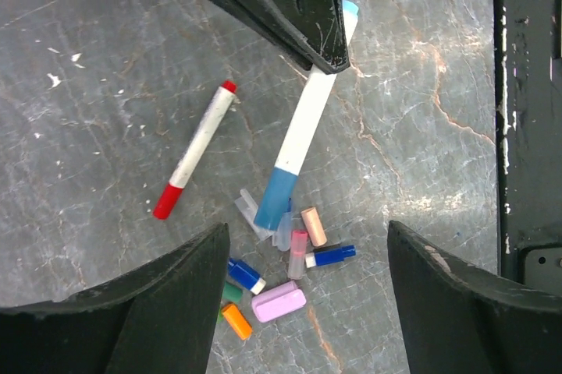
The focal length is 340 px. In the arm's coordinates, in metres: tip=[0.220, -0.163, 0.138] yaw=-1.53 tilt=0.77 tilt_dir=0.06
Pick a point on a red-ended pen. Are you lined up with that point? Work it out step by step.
Red-ended pen: at (198, 148)
Going straight down, the gripper lands at: (313, 193)
Error right in the image ~ -0.089 m
Error up in the image ~ 0.038 m
Image right, in the arm's axes = (cos(yaw), sin(yaw)) = (cos(-1.53), sin(-1.53)) = (0.041, -0.999)
Image up, in the arm's axes = (-sin(yaw), cos(yaw)) = (0.999, 0.041)
Move = error right * image right + error up * image up = -0.089 * (0.041, -0.999) + 0.038 * (0.999, 0.041) = (0.034, 0.090) m
Goal = tip + move = (0.220, -0.163) + (0.034, 0.090) = (0.254, -0.073) m
Length of the move = sqrt(0.034**2 + 0.090**2) = 0.096 m
Lined up (within 0.02 m)? 0.096 >= 0.02, so no
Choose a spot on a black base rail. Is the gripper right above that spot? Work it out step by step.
Black base rail: at (561, 157)
Going straight down, the gripper lands at: (313, 193)
Error right in the image ~ 0.206 m
Error up in the image ~ 0.028 m
Image right, in the arm's axes = (cos(yaw), sin(yaw)) = (cos(-1.53), sin(-1.53)) = (0.041, -0.999)
Image up, in the arm's axes = (-sin(yaw), cos(yaw)) = (0.999, 0.041)
Move = error right * image right + error up * image up = 0.206 * (0.041, -0.999) + 0.028 * (0.999, 0.041) = (0.036, -0.205) m
Goal = tip + move = (0.220, -0.163) + (0.036, -0.205) = (0.256, -0.368) m
Length of the move = sqrt(0.036**2 + (-0.205)**2) = 0.208 m
Lined up (within 0.02 m)? 0.208 >= 0.02, so no
